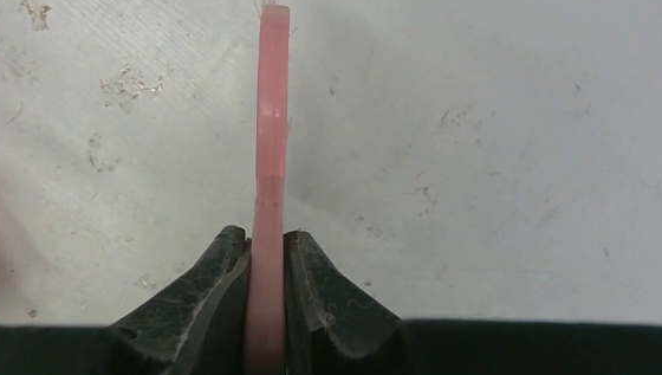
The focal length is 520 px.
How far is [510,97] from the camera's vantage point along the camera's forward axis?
361 mm

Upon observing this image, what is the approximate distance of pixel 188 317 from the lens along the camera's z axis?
7.7cm

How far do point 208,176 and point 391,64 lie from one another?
0.140 metres

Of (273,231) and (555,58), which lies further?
(555,58)

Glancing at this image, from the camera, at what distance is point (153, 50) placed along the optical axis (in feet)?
1.005

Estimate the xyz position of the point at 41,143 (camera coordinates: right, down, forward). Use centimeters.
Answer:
(-17.9, -2.7, 29.9)

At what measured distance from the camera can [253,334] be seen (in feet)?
0.336

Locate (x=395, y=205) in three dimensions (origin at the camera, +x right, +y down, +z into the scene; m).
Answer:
(0.042, 0.012, 0.354)

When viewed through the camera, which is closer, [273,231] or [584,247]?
[273,231]

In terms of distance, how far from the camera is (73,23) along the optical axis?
0.965 ft

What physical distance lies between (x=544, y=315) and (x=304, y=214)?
0.193 meters

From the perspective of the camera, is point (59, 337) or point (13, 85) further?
point (13, 85)

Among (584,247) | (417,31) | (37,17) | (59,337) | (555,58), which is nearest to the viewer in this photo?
(59,337)

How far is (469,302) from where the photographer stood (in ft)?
1.235

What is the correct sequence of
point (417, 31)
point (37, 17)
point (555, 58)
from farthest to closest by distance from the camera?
point (555, 58) > point (417, 31) > point (37, 17)

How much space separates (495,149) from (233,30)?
0.637 ft

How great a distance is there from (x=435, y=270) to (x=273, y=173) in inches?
10.15

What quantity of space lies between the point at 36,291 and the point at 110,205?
0.242 feet

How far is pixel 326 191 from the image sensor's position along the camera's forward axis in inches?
13.49

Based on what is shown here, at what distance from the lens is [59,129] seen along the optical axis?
301 millimetres

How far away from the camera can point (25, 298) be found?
0.310m

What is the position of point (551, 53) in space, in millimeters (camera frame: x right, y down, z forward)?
(149, -91, 364)

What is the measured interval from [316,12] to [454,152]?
13.1 centimetres
